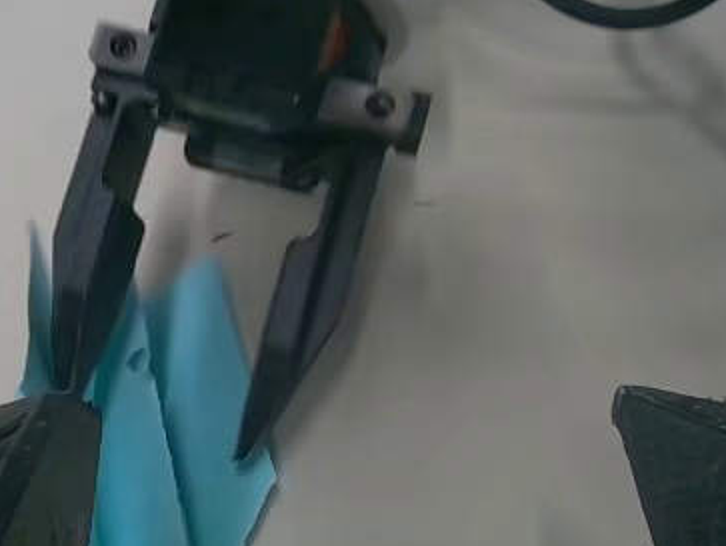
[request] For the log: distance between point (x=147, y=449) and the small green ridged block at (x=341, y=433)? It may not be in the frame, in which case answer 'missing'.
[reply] missing
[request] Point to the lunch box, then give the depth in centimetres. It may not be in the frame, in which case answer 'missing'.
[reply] missing
